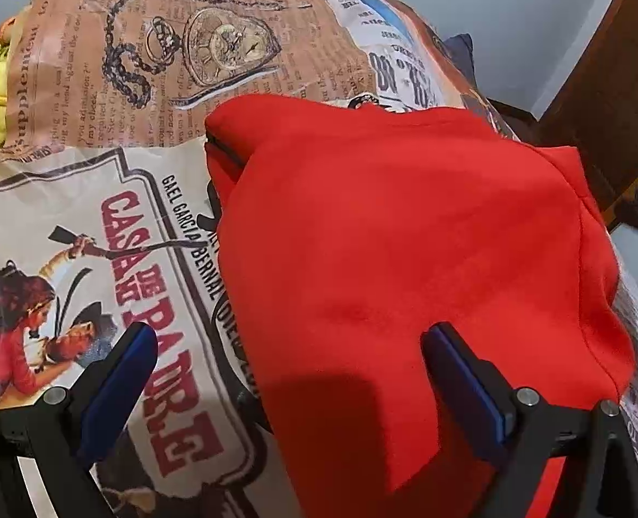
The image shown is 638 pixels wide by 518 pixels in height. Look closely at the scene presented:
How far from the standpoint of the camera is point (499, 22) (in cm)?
116.8

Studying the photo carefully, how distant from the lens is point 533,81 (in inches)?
61.13

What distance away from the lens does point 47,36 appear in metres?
0.192

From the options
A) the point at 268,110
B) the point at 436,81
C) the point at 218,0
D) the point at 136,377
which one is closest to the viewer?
the point at 136,377

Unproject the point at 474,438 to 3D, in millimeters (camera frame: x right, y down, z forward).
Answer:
(43, 49, 74)

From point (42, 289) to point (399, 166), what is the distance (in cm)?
26.3

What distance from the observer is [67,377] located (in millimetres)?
164

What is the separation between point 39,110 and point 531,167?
41.3cm

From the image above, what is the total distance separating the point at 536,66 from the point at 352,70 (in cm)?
194.7

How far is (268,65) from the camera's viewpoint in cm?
32.5

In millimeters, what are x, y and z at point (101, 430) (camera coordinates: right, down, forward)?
(-54, 45, 63)

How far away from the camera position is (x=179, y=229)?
257 millimetres

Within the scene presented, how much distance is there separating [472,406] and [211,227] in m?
0.233

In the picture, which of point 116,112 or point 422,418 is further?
point 116,112

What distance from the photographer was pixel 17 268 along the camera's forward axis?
0.191 m

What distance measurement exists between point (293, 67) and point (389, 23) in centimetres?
18.8

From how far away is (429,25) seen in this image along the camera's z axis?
22.12 inches

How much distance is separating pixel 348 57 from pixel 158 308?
31.5cm

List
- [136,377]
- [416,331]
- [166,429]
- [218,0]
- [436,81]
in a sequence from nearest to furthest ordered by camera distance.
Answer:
1. [136,377]
2. [416,331]
3. [166,429]
4. [218,0]
5. [436,81]

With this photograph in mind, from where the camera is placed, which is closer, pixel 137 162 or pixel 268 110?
pixel 268 110

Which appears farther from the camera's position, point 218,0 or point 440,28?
point 440,28

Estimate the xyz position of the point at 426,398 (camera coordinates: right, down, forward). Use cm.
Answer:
(3.7, 4.8, 10.2)

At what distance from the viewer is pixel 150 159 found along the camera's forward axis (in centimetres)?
29.0
